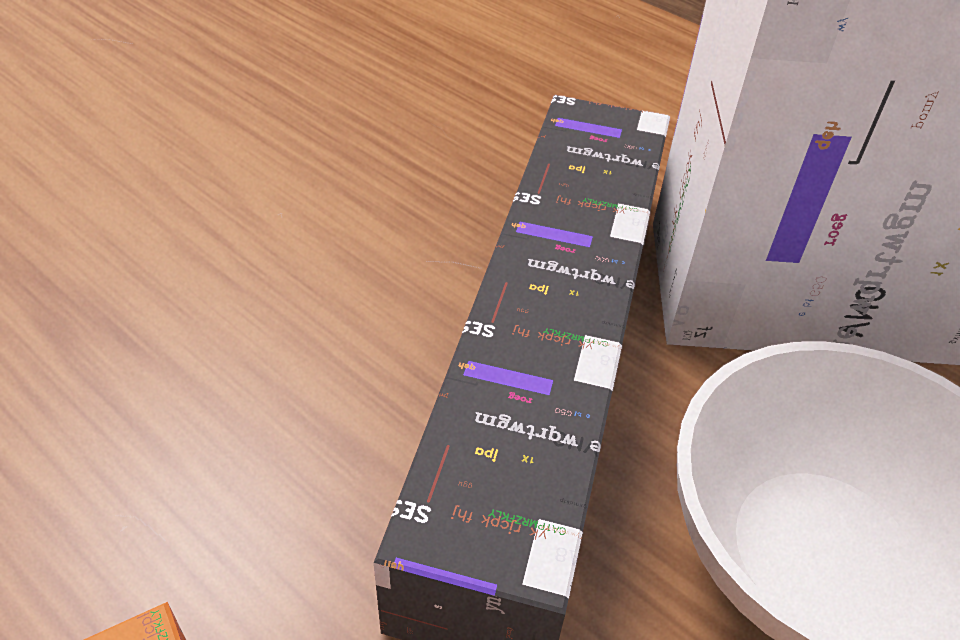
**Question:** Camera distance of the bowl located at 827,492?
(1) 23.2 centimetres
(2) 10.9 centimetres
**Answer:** (1)

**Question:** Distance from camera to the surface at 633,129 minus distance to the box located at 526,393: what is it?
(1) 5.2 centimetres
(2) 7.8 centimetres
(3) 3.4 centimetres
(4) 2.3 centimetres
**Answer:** (2)

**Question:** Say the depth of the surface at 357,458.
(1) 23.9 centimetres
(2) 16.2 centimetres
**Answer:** (1)

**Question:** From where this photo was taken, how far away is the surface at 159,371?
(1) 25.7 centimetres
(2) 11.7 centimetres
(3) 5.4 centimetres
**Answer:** (1)

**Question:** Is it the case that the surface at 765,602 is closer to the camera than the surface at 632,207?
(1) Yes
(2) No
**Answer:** (1)

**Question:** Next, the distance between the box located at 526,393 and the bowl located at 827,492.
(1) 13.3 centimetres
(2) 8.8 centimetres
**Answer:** (2)

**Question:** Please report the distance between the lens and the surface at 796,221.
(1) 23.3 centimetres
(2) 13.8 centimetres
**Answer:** (1)

